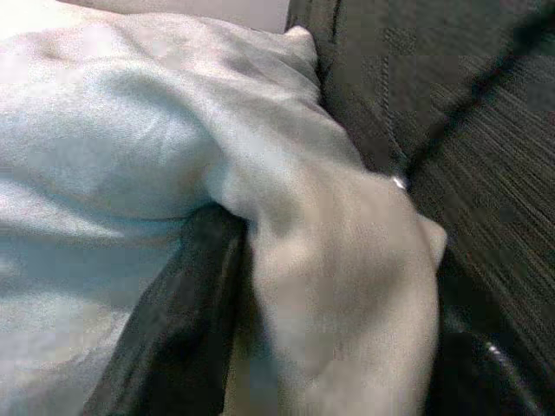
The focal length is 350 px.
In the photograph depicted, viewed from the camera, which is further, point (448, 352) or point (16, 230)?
point (16, 230)

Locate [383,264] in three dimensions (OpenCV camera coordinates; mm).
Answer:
(19, 11, 64)

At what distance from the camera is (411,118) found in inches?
5.19

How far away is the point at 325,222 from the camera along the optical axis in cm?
6.4

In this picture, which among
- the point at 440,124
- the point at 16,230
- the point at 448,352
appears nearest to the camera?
the point at 448,352

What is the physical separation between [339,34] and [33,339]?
0.803ft

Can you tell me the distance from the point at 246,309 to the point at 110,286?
0.04 m

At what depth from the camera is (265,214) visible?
0.225 ft

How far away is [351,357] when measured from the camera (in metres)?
0.06

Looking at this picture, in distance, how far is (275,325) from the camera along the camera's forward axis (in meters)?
0.07

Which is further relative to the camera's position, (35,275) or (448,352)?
(35,275)

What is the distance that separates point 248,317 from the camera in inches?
2.75

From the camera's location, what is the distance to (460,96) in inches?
4.11

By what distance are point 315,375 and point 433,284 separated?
27 mm

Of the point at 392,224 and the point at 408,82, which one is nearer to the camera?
the point at 392,224

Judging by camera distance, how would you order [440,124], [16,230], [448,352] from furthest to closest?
[440,124], [16,230], [448,352]

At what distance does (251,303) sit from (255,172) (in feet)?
0.09

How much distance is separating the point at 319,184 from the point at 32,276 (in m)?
0.07

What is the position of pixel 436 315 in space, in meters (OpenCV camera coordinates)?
(0.028, 0.020, 0.063)

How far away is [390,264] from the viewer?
0.06 m

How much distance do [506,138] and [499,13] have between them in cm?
3.5

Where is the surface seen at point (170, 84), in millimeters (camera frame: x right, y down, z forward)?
(-22, -25, 72)

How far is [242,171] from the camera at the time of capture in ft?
0.23
